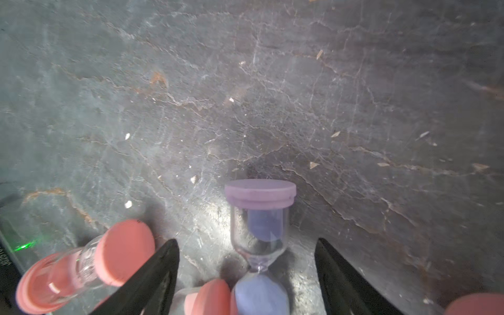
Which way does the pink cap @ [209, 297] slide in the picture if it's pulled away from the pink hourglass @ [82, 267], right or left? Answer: Right
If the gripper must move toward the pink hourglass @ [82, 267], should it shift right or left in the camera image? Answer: Left
